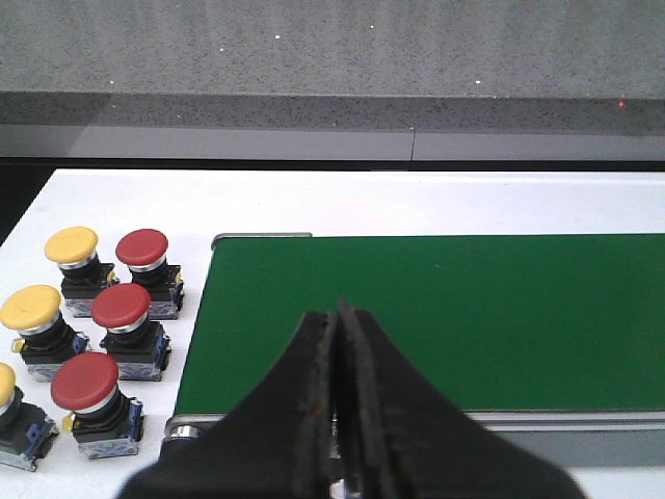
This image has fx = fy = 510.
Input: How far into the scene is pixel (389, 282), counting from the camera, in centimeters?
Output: I'd estimate 37.1 cm.
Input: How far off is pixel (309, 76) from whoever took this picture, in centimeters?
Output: 55.9 cm.
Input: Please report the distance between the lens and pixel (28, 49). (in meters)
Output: Its depth is about 0.613 m.
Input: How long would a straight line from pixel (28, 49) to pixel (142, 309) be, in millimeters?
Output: Somewhere around 445 mm.
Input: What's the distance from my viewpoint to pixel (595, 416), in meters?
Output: Pixel (595, 416) sits about 0.296 m away.
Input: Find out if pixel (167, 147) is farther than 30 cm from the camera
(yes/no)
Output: yes
